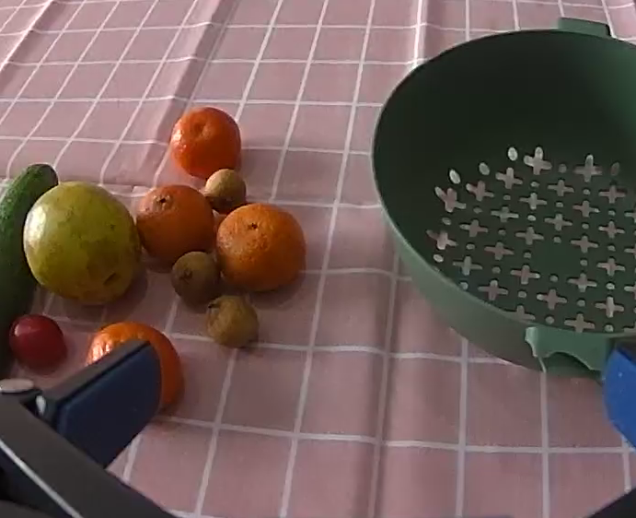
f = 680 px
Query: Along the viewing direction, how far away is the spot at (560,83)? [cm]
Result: 36.4
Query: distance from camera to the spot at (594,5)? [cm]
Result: 50.1
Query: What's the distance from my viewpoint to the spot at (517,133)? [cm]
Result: 38.7
